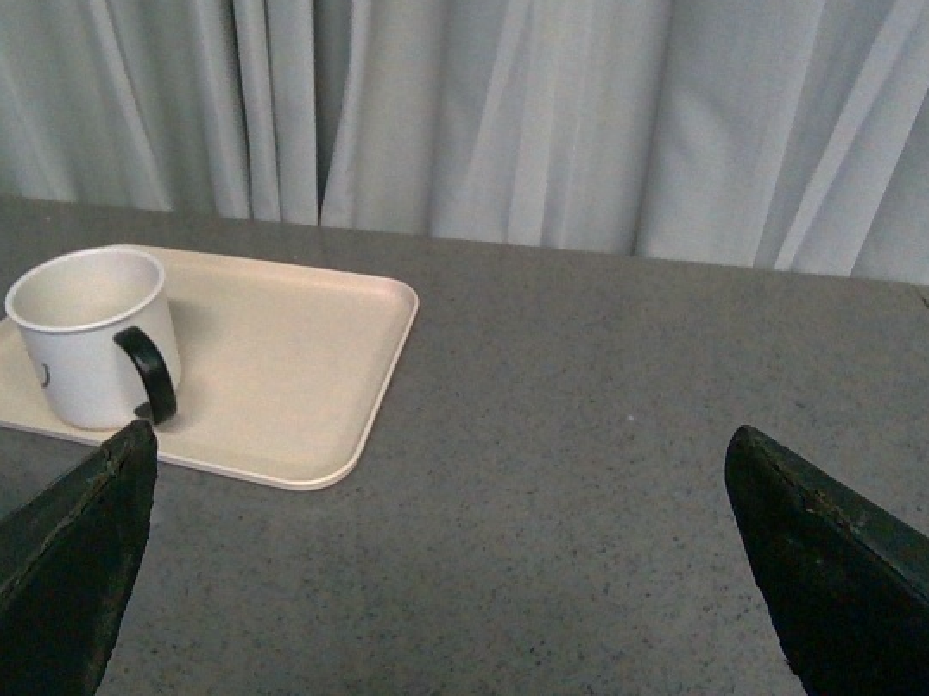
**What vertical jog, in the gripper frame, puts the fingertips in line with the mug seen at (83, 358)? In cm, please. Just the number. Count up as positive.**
-17

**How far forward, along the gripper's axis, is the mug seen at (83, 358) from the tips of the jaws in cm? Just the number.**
25

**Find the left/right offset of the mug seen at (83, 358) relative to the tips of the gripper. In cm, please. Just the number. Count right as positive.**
-19

